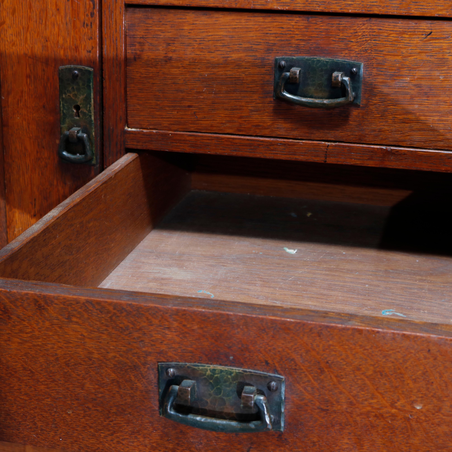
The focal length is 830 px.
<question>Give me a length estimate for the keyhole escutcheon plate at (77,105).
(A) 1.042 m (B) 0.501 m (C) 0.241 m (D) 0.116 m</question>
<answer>(D) 0.116 m</answer>
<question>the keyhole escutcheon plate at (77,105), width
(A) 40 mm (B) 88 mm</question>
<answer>(A) 40 mm</answer>
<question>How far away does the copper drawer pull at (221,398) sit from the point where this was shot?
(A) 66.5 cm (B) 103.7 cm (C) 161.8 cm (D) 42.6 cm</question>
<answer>(A) 66.5 cm</answer>
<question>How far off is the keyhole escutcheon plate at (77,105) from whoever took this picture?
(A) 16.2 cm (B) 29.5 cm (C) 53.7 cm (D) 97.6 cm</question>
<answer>(D) 97.6 cm</answer>
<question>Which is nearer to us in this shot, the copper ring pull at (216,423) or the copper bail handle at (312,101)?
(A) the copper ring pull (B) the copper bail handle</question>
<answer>(A) the copper ring pull</answer>
